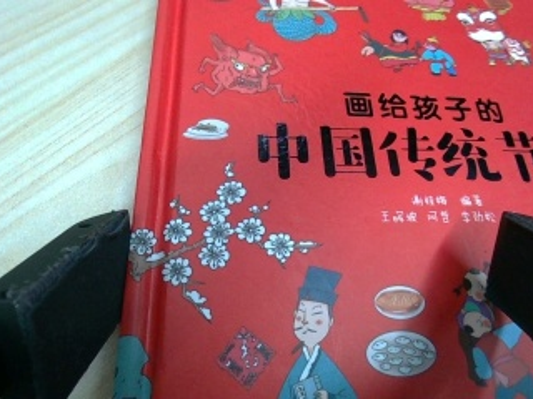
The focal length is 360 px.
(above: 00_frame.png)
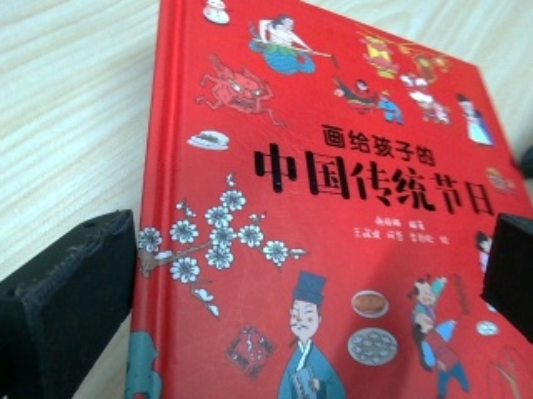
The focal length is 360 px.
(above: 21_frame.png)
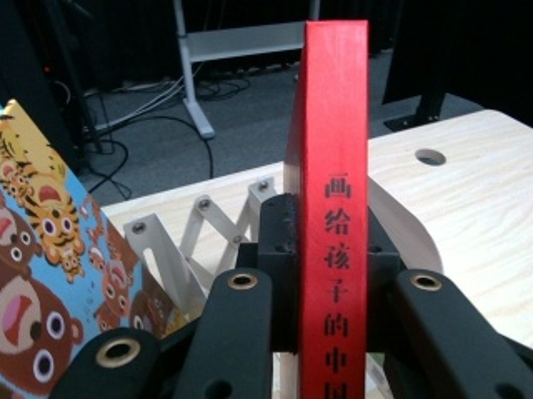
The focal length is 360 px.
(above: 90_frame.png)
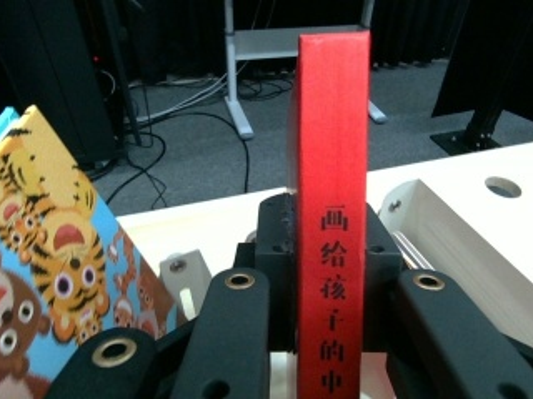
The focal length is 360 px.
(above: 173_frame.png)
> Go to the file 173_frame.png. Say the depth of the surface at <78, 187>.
14.7 centimeters.
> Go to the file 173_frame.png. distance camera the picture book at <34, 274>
11.4 centimeters.
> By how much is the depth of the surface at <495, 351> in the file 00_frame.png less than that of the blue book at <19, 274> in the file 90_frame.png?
6.4 centimeters.
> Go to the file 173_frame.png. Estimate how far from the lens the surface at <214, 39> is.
218.1 centimeters.
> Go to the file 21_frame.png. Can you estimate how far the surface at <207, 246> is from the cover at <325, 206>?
3.9 centimeters.
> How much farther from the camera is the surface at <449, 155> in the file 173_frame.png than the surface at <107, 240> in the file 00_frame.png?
162.5 centimeters.
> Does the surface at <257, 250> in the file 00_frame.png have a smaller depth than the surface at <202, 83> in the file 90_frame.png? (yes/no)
Yes.
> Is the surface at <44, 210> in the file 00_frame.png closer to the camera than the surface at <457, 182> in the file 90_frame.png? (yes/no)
Yes.
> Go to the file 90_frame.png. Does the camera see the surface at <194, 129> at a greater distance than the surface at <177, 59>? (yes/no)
No.
